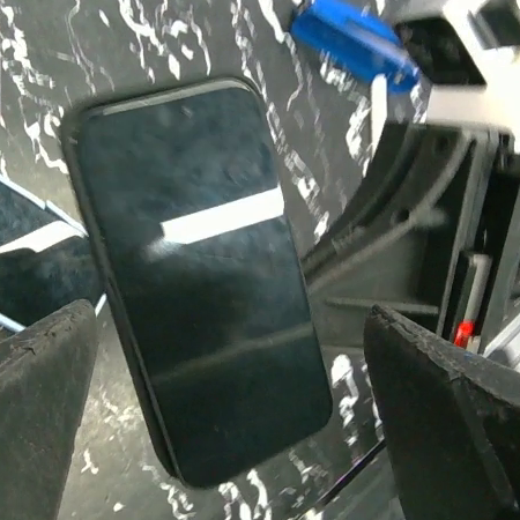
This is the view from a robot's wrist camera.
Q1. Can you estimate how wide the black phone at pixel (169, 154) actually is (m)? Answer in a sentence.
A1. The estimated width of the black phone at pixel (169, 154) is 0.074 m.

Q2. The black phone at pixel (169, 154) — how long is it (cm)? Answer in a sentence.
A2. The length of the black phone at pixel (169, 154) is about 14.7 cm.

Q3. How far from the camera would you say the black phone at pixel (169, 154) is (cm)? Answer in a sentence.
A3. The distance between the lens and the black phone at pixel (169, 154) is 17.6 cm.

